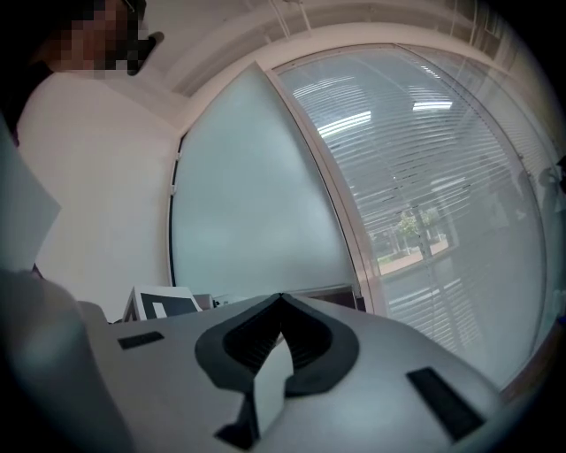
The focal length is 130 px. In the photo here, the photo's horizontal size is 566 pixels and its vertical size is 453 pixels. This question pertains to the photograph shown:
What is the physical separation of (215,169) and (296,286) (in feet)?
2.08

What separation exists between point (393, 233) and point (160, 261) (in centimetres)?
104.9

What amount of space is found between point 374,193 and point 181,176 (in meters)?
1.04

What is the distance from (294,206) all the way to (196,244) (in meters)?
0.49

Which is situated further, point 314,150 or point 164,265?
point 164,265

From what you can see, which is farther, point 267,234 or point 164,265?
point 164,265

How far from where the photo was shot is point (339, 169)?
14.50 inches

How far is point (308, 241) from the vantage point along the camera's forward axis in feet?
1.26

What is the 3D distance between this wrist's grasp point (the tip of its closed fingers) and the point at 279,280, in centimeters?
31.4

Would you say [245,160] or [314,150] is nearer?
[314,150]

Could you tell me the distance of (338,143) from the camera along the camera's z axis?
1.248 ft

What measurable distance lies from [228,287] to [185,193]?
605 millimetres

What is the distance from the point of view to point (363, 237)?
1.053 ft

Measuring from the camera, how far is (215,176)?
0.58 m

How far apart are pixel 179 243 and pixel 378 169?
945 millimetres

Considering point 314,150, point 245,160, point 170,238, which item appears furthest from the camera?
point 170,238

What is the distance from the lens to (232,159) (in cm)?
55.5

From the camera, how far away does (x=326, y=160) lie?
385mm

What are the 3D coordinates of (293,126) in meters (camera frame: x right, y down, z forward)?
(0.038, -0.397, 0.459)

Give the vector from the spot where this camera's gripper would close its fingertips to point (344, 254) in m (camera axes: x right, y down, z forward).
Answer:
(0.173, 0.023, 0.235)

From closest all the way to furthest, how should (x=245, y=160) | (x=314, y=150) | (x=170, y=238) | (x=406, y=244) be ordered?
(x=406, y=244)
(x=314, y=150)
(x=245, y=160)
(x=170, y=238)

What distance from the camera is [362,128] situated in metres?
0.35

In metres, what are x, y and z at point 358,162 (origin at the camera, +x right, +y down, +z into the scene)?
(0.227, -0.195, 0.351)

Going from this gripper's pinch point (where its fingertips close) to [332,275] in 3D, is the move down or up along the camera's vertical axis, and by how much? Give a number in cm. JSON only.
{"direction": "down", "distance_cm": 8.3}

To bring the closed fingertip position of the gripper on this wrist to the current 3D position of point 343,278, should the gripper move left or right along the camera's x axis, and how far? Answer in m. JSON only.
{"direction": "right", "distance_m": 0.170}

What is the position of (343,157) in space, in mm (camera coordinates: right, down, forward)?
(187, -218, 369)

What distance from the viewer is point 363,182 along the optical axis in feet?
1.11
